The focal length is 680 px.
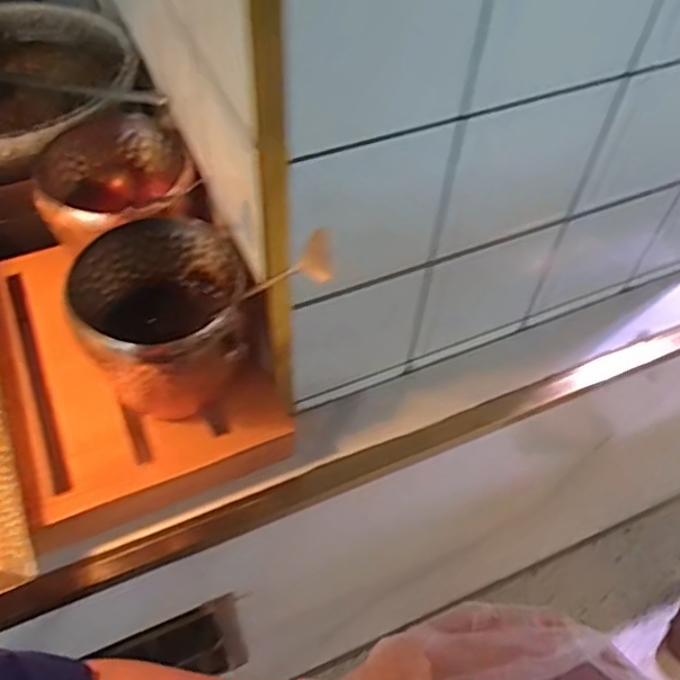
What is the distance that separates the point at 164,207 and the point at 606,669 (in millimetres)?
496

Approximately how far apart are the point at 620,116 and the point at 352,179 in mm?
244

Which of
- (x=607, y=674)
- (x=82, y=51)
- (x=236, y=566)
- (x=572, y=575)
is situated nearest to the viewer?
(x=607, y=674)

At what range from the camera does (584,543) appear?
1.503 meters

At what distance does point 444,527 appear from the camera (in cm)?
141.0

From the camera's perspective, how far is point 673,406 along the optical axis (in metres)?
1.623

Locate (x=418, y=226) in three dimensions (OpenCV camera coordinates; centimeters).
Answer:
(6.3, -9.2, 54.9)

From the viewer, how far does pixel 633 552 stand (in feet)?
4.910

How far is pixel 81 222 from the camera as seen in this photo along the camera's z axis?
0.620 meters

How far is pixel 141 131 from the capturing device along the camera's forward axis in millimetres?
698

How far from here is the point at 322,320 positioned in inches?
25.79

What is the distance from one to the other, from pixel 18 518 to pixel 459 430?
41.3 centimetres

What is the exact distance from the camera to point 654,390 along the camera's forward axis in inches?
61.80

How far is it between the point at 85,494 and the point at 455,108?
1.429 ft

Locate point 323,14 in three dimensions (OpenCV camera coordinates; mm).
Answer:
(-9, -181, 375)

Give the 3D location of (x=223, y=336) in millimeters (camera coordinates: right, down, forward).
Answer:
(-94, -3, 546)

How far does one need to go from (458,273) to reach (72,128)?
0.409 metres

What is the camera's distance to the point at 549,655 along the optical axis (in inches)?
11.29

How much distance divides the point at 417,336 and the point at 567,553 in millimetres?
1018

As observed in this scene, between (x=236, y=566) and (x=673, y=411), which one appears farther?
(x=673, y=411)

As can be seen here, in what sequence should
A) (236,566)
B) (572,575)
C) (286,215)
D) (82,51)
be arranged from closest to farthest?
(286,215) → (236,566) → (82,51) → (572,575)

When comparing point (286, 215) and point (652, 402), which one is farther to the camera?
point (652, 402)
